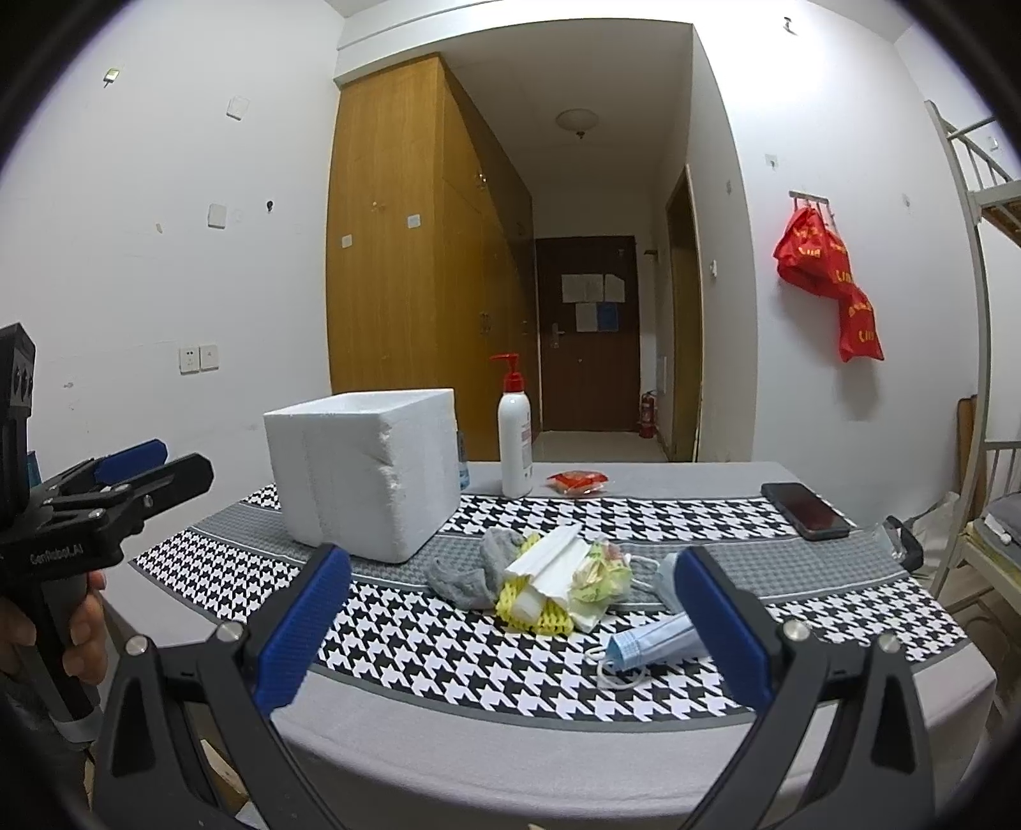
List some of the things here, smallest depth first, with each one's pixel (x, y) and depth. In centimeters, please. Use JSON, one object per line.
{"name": "blue face mask", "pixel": [674, 638], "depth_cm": 21.4}
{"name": "yellow mesh", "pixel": [552, 620], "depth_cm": 27.8}
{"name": "green plastic wrapper", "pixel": [604, 576], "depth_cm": 28.5}
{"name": "blue face mask", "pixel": [662, 584], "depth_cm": 30.4}
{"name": "gray cloth", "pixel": [478, 586], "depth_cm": 30.6}
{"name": "white styrofoam box", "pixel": [374, 475], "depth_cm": 36.2}
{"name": "black smartphone", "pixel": [813, 520], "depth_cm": 36.7}
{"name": "white pump bottle", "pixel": [514, 414], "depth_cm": 52.9}
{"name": "red snack packet", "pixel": [570, 483], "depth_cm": 54.9}
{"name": "wooden wardrobe", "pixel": [430, 269], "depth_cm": 153.4}
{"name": "red fire extinguisher", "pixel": [648, 408], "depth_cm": 374.3}

